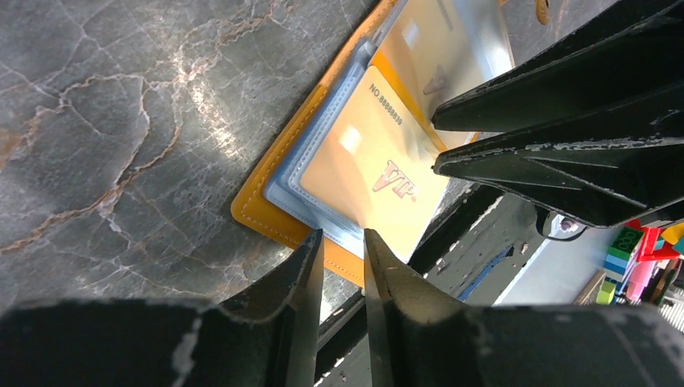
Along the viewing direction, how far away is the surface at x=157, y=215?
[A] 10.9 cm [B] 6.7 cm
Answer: A
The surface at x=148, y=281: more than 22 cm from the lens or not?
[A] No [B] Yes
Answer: A
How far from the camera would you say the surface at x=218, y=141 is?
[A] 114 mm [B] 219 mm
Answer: A
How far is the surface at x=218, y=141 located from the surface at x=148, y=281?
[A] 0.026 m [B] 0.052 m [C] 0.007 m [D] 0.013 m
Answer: B
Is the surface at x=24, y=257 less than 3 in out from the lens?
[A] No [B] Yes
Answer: A
